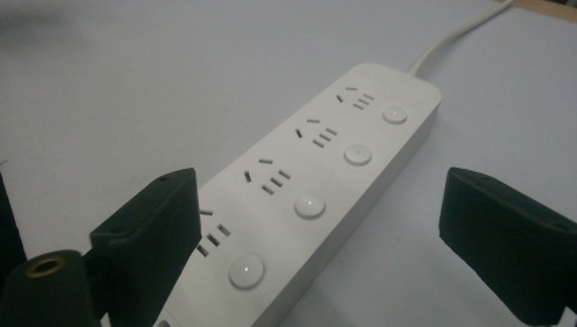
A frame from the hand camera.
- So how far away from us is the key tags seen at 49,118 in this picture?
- No key tags visible
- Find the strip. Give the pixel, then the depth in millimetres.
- 320,184, 152 mm
